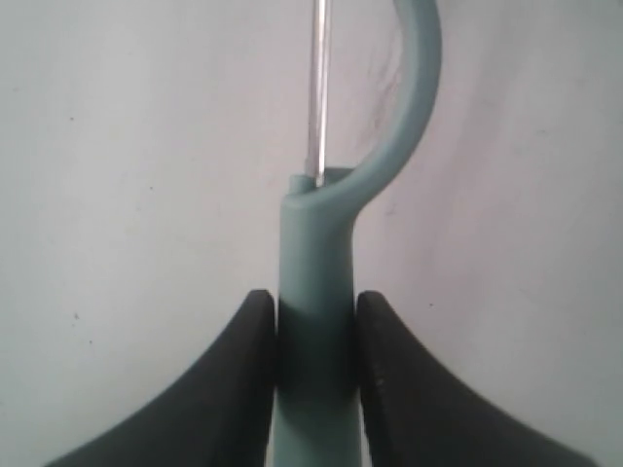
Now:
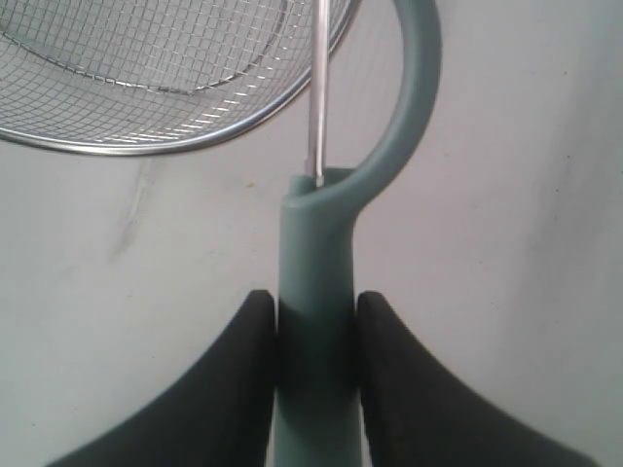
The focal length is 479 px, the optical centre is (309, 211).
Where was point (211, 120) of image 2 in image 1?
out of view
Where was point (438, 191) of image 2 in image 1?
out of view
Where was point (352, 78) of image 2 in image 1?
out of view
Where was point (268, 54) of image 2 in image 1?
out of view
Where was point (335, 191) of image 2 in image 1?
moved
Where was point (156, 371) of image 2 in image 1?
[445, 314]
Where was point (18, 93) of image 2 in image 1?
out of view
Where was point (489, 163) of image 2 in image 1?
out of view
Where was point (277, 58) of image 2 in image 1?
out of view
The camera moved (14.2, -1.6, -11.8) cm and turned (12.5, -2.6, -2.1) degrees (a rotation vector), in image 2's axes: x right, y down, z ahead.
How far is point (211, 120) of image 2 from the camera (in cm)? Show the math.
In image 1: out of view, so can't triangulate
Depth ≈ 27.0 cm
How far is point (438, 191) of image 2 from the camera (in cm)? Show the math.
In image 1: out of view, so can't triangulate
Depth ≈ 26.0 cm
